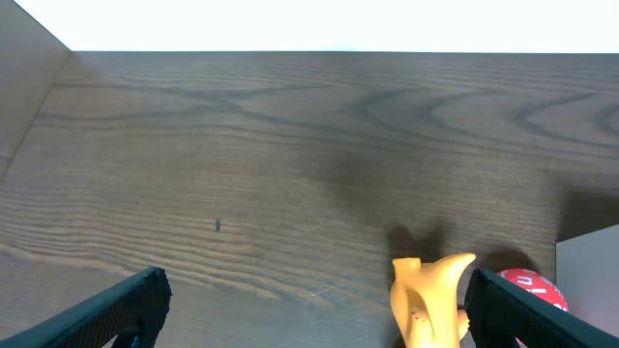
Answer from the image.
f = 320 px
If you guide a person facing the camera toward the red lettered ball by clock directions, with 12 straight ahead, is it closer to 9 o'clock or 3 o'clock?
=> 9 o'clock
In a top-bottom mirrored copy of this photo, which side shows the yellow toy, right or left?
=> right
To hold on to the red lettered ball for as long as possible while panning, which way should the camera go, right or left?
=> right
